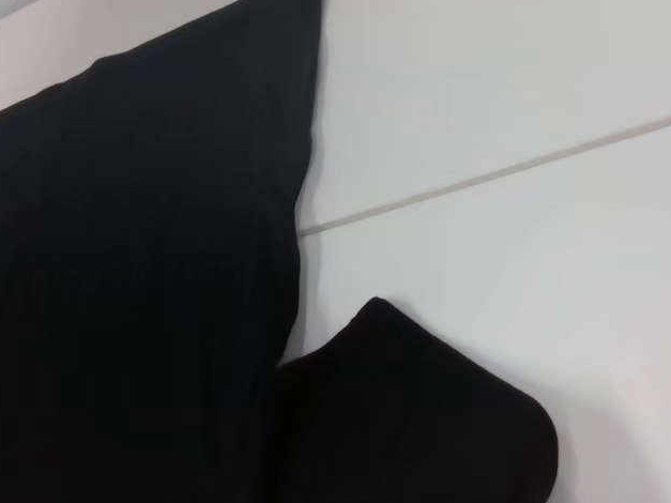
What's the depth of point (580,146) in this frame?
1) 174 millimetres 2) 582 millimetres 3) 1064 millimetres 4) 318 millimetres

4) 318 millimetres

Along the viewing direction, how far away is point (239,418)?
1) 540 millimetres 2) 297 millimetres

2) 297 millimetres

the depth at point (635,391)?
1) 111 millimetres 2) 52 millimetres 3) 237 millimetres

3) 237 millimetres

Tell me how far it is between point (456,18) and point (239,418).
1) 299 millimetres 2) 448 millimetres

1) 299 millimetres

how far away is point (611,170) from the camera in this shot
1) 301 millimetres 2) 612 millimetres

1) 301 millimetres

